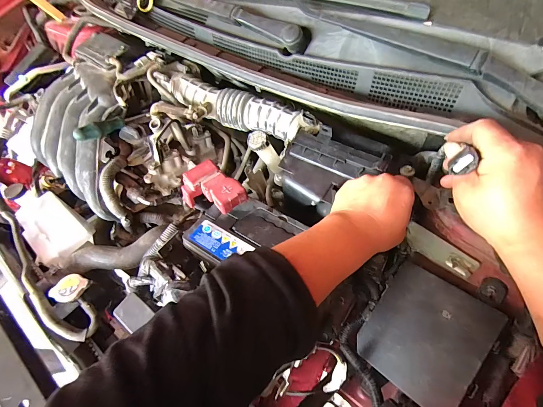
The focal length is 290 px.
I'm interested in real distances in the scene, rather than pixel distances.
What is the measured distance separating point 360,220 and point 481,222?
0.122 metres

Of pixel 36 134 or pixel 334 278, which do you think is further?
pixel 36 134

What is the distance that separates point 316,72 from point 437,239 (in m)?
0.327

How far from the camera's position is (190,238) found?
0.447 meters

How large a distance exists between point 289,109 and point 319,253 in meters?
0.366

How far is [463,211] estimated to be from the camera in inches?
12.21

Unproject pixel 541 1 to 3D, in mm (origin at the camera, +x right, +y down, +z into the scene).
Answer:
(374, -279, 390)

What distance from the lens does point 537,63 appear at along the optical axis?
0.381m

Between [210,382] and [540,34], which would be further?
[540,34]

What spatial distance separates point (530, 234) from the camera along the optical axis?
0.857ft

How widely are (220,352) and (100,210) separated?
0.499 m

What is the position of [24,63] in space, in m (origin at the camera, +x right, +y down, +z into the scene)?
(-0.708, -0.404, 0.865)

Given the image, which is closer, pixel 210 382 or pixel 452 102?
pixel 210 382

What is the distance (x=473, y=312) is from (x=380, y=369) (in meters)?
0.153

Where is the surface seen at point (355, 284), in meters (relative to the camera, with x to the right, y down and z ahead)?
(0.165, 0.158, 0.559)

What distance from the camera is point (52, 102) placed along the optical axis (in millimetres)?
711

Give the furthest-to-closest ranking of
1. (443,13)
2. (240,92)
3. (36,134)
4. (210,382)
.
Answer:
1. (36,134)
2. (240,92)
3. (443,13)
4. (210,382)

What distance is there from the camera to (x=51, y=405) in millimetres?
177

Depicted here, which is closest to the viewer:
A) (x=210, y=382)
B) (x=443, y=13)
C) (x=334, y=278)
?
(x=210, y=382)

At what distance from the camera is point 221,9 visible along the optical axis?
1.733ft

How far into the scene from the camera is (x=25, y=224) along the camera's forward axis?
0.609m

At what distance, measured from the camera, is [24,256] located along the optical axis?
0.580 m

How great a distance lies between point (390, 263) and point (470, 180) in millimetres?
230
